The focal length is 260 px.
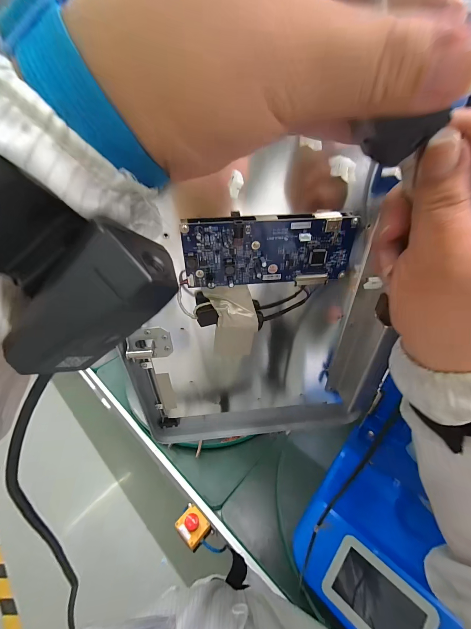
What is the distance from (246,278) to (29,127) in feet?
0.703

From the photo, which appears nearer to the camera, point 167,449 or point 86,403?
point 167,449

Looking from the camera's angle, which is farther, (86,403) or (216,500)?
(86,403)

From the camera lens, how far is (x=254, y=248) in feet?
0.850

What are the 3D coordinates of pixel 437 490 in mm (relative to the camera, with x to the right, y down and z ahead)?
(162, 140, 209)

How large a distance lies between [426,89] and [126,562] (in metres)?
1.509

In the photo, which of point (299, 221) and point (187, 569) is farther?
point (187, 569)

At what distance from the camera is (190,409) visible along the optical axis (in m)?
0.701

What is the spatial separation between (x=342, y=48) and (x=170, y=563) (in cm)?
152.6

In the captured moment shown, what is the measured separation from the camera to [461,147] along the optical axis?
0.124 m

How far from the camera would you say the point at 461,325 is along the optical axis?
0.142m

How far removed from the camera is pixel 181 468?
2.770ft

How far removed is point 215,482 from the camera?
2.697 ft

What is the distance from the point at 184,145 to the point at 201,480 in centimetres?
93.7

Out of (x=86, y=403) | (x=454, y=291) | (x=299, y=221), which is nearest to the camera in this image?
(x=454, y=291)

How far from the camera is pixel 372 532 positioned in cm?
62.2

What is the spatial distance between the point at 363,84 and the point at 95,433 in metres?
1.927

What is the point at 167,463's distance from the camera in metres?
0.854

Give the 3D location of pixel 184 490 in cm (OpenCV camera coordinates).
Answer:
(-15.4, 53.4, 79.9)

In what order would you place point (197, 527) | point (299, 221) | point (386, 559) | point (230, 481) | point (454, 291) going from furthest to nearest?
point (230, 481) → point (197, 527) → point (386, 559) → point (299, 221) → point (454, 291)

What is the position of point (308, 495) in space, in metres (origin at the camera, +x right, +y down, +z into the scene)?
(0.207, 0.511, 0.744)

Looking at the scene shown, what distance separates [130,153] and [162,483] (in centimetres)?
157.3

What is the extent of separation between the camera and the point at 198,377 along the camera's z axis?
2.113 feet
